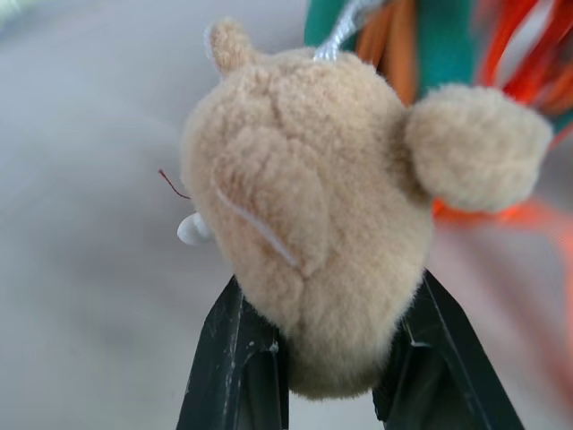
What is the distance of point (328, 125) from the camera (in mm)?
64

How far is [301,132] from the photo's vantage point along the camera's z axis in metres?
0.06

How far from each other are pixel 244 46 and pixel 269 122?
33 millimetres

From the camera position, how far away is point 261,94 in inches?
2.67

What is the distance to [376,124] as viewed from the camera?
6.6 centimetres

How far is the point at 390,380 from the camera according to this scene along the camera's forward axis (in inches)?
2.59

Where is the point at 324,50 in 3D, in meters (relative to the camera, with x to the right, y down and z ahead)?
(0.008, -0.034, 0.072)

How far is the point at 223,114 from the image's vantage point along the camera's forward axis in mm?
67

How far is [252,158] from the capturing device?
0.201 ft

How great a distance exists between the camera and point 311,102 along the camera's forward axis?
0.07 m

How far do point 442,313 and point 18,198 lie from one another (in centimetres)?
24.4

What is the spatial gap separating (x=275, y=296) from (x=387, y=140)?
3.5 cm

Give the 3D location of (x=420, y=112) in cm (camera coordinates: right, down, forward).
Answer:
(2.4, -1.8, 6.2)

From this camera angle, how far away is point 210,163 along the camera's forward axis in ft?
0.21

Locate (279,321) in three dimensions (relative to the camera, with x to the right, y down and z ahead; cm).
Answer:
(-0.1, 1.8, 6.1)

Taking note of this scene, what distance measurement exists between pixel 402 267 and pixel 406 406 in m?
0.03

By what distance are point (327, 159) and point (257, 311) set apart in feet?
0.10
